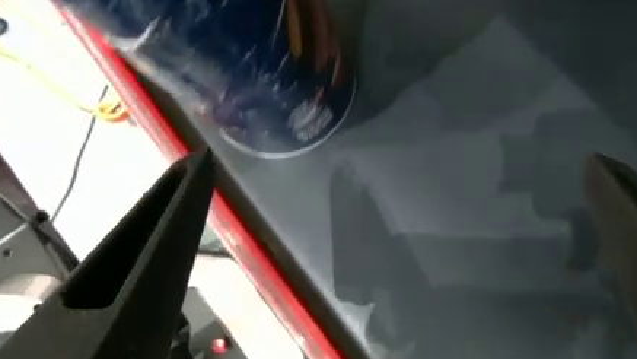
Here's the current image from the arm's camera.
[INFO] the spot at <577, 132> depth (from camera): 0.210 metres
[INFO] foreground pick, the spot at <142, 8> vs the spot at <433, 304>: the spot at <142, 8>
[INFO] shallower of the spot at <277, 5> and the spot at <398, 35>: the spot at <277, 5>
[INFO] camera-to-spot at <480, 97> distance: 0.222 metres
